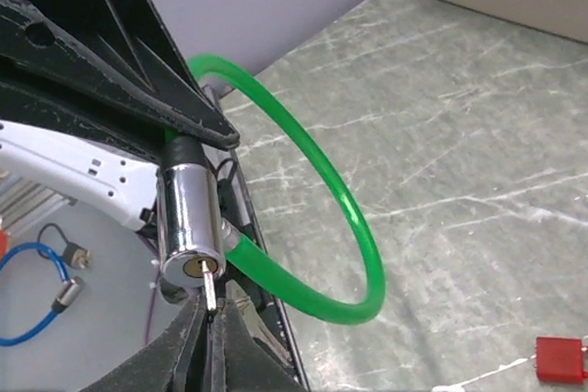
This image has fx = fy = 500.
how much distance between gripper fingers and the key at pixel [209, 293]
0.2 inches
